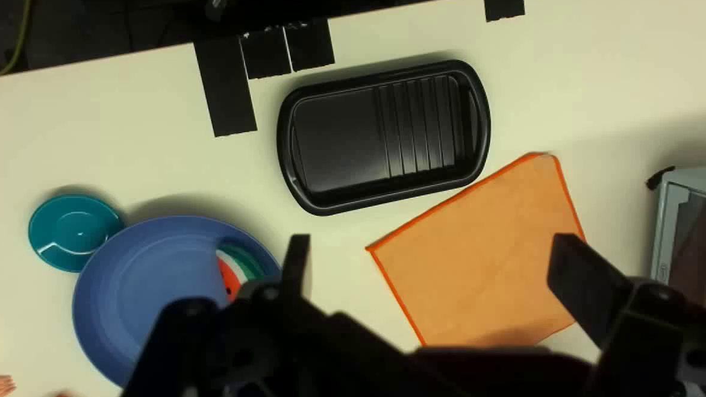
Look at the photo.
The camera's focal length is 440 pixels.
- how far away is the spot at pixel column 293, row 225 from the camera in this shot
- approximately 55.8 cm
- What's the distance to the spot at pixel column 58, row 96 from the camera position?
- approximately 47.0 cm
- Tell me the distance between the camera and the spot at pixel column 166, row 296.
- approximately 55.1 cm
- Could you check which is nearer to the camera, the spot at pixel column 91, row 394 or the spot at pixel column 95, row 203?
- the spot at pixel column 95, row 203
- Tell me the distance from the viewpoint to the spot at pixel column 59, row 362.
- approximately 55.5 cm
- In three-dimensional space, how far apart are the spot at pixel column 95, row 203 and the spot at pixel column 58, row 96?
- approximately 12.2 cm
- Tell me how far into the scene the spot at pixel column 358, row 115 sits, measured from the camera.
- approximately 53.2 cm
